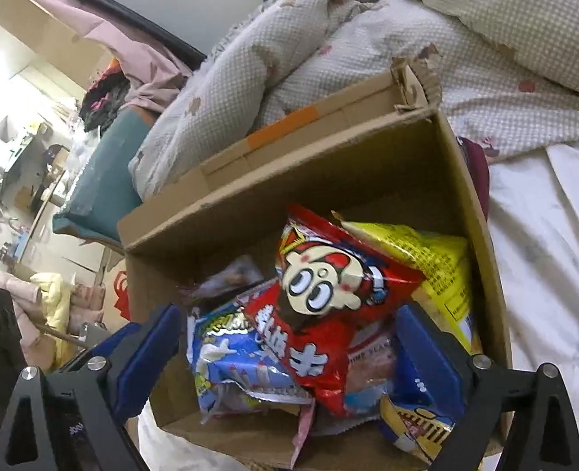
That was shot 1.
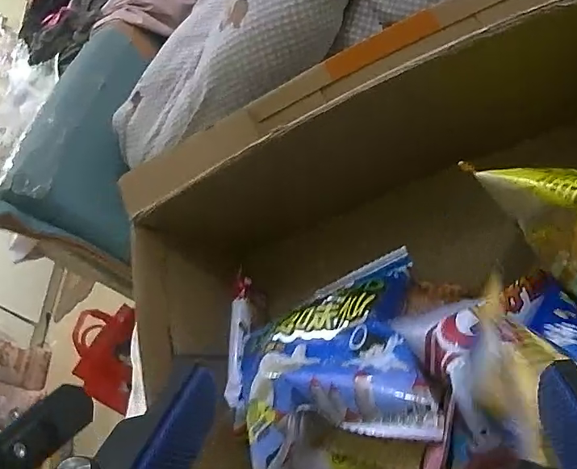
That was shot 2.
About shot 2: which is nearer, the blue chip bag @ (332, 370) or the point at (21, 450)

The point at (21, 450)

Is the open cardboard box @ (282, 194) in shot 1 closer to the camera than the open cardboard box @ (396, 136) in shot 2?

Yes

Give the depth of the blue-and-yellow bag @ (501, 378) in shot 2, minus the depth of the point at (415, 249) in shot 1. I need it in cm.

3.0 centimeters

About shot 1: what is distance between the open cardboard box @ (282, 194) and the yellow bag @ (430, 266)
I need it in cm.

10.7 centimeters

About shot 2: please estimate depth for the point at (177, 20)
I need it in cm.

96.1 centimeters

